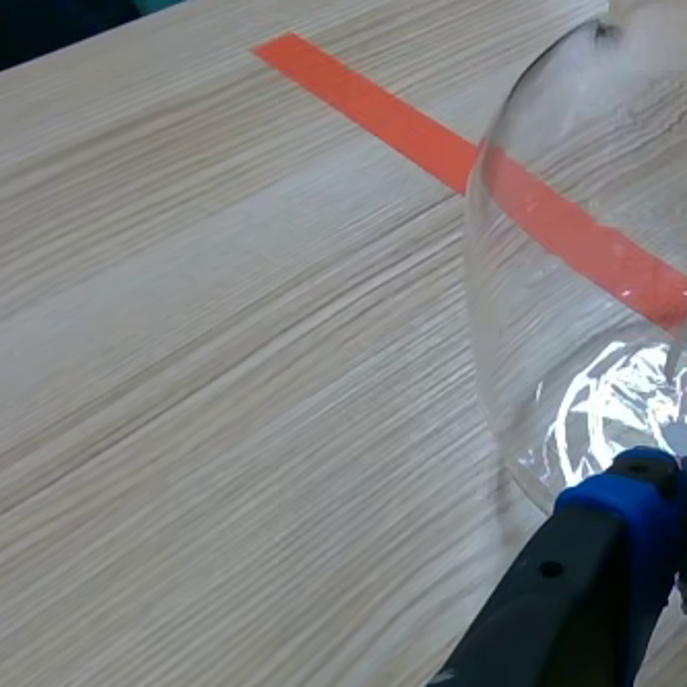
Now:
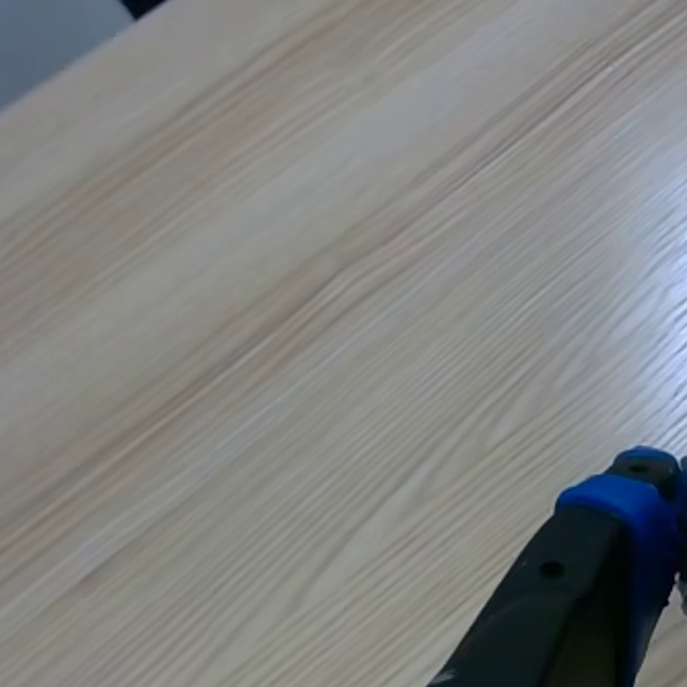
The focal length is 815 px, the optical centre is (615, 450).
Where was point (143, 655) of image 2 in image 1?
out of view
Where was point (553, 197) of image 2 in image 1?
[193, 515]
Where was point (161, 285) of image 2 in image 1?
out of view
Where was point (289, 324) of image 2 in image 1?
out of view
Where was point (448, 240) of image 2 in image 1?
out of view
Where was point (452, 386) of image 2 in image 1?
out of view
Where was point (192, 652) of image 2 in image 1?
out of view
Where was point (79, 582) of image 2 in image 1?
out of view
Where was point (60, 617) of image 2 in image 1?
out of view
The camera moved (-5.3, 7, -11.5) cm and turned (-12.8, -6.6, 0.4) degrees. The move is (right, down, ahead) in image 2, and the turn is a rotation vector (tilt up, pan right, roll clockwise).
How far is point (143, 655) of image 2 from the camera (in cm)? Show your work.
In image 1: out of view, so can't triangulate
Depth: about 26.5 cm
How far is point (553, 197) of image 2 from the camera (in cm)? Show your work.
In image 1: (193, 515)
Lens distortion: small
Corrected for the turn = (193, 515) rotated by (12.8, 6.6, -0.4) degrees = (304, 336)
Parallax in x = 304 - 553 = -249 px
Pixels from centre = 304 - 615 = -311 px
Depth = (focal length * move right - pixels from centre * move ahead) / parallax = (815 * (-5.3) - (-311) * (-11.5)) / (-249) = (-4319.5 - 3576.5) / (-249) = -7896 / (-249) = 31.7 cm
